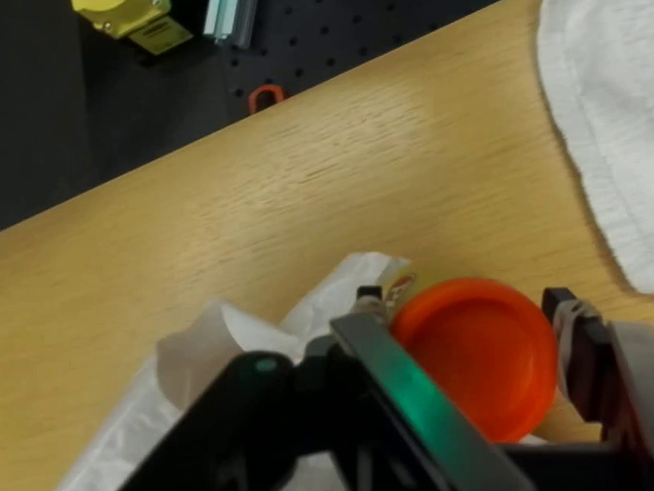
Which is at less depth: the point at (648, 334) or the point at (124, 237)?
A. the point at (648, 334)
B. the point at (124, 237)
=> A. the point at (648, 334)
Compute the depth of the point at (167, 248) in camera coordinates.
A. 154.1cm
B. 320.1cm
C. 35.7cm
D. 74.1cm
=> C. 35.7cm
If I'm looking through this camera, how far away is the point at (448, 65)?
A. 114.0cm
B. 15.0cm
C. 29.5cm
D. 58.0cm
=> C. 29.5cm
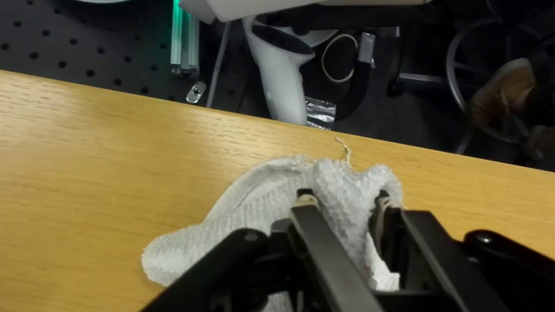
Which is at less depth: the point at (261, 242) or the point at (99, 168)?
A. the point at (261, 242)
B. the point at (99, 168)
=> A. the point at (261, 242)
Compute the depth of the point at (554, 189) in camera coordinates.
A. 10.4cm
B. 29.8cm
C. 17.6cm
=> B. 29.8cm
If I'm looking through this camera, how far away is the point at (211, 297)?
A. 13.8cm
B. 8.6cm
=> B. 8.6cm
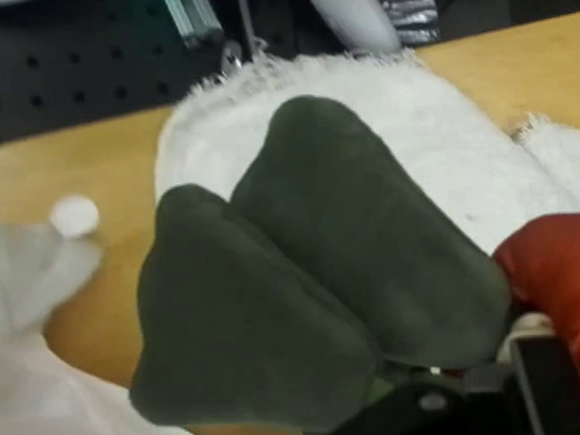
Which is at less depth: the point at (65, 418) or the point at (325, 232)?
A. the point at (325, 232)
B. the point at (65, 418)
=> A. the point at (325, 232)
Compute the depth of the point at (151, 138) in camera coordinates.
A. 118.3cm
B. 71.2cm
C. 196.3cm
D. 42.9cm
=> D. 42.9cm
If I'm looking through this camera, how far away is the point at (310, 215)?
A. 26.3cm
B. 17.8cm
=> B. 17.8cm
